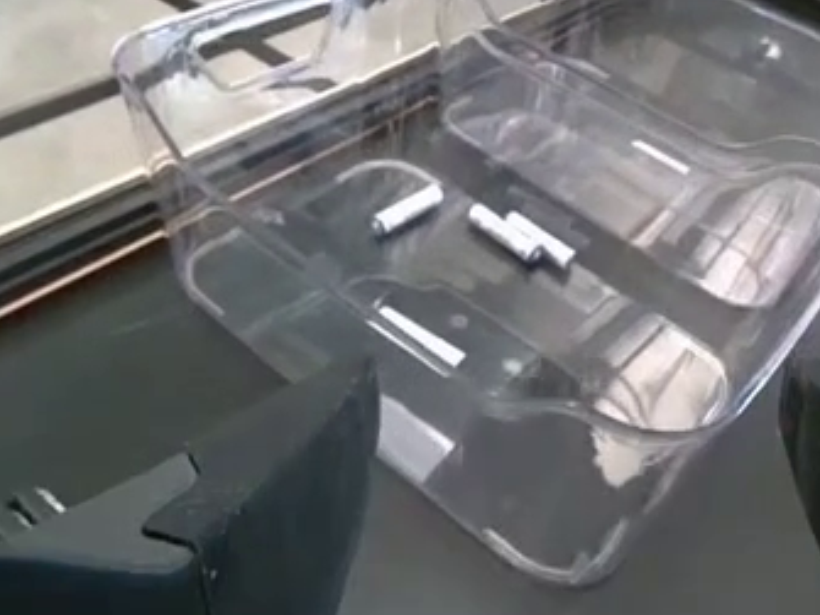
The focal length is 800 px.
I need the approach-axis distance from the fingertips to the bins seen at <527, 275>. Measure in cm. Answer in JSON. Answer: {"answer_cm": 26.5}
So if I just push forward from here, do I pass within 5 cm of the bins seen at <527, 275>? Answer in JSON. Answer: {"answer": false}
